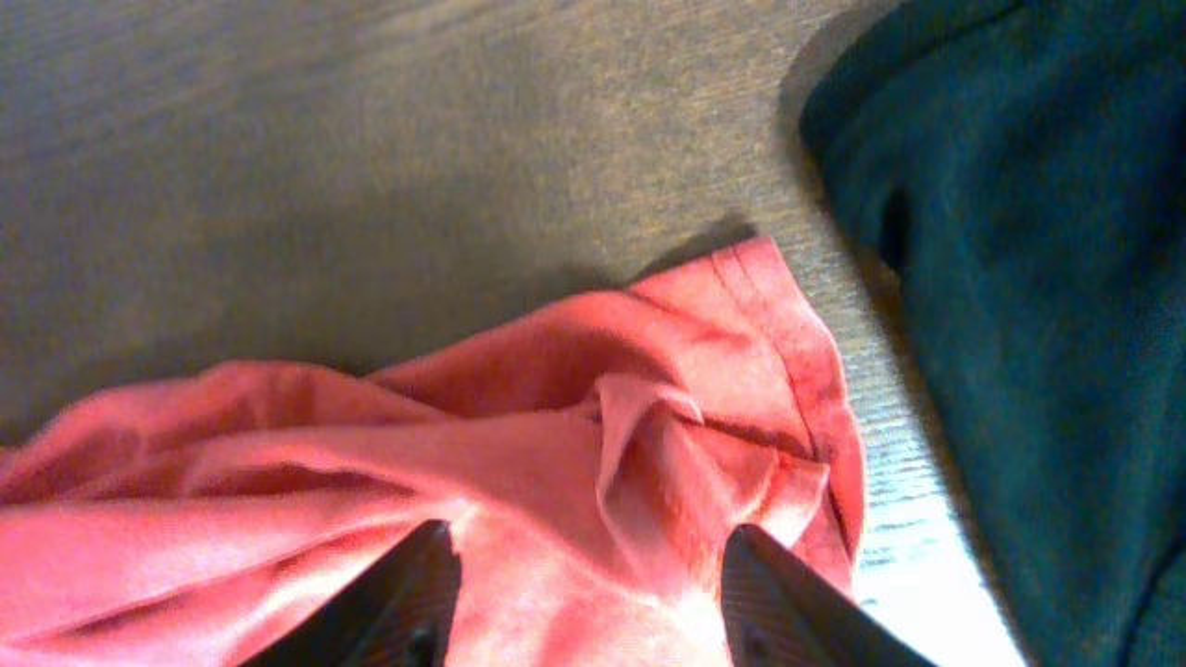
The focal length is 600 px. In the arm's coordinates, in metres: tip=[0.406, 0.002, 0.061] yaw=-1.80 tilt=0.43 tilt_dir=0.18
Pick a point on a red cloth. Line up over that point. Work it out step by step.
Red cloth: at (627, 425)
Going straight down, the gripper lands at: (618, 486)
Offset right in the picture ≈ 0.001 m
Offset up in the picture ≈ 0.013 m
Picture right, in the arm's axes = (cos(yaw), sin(yaw)) = (cos(-1.80), sin(-1.80)) = (-0.227, -0.974)
Picture up, in the arm's axes = (-sin(yaw), cos(yaw)) = (0.974, -0.227)
Move = offset right * picture right + offset up * picture up = 0.001 * (-0.227, -0.974) + 0.013 * (0.974, -0.227) = (0.012, -0.004) m
Target = tip + move = (0.406, 0.002) + (0.012, -0.004) = (0.418, -0.002) m
Distance to move = sqrt(0.012^2 + (-0.004)^2) = 0.013 m
Lined up already (within 0.02 m)? 0.013 < 0.02, so yes
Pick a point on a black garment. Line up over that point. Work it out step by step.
Black garment: at (994, 121)
Going straight down, the gripper lands at: (618, 486)
Offset right in the picture ≈ 0.081 m
Offset up in the picture ≈ 0.080 m
Picture right, in the arm's axes = (cos(yaw), sin(yaw)) = (cos(-1.80), sin(-1.80)) = (-0.227, -0.974)
Picture up, in the arm's axes = (-sin(yaw), cos(yaw)) = (0.974, -0.227)
Move = offset right * picture right + offset up * picture up = 0.081 * (-0.227, -0.974) + 0.080 * (0.974, -0.227) = (0.060, -0.097) m
Target = tip + move = (0.406, 0.002) + (0.060, -0.097) = (0.466, -0.095) m
Distance to move = sqrt(0.060^2 + (-0.097)^2) = 0.114 m
Lined up already (within 0.02 m)? 0.114 >= 0.02, so no
